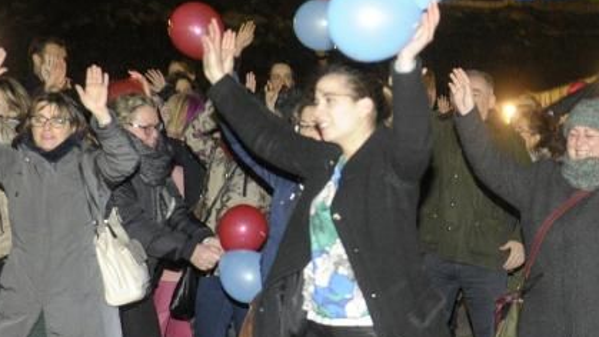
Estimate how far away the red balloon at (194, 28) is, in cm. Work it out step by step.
Edge pixels: (206, 3), (181, 53)
Real size ≈ 29.1 cm
Size in pixels = √((206 − 181)² + (53 − 3)²) = 56 px
Focal length ≈ 1140 px
Distance from the camera = focal length × real size / size in pixels = 1140 × 29.1 / 56 = 592.4 cm
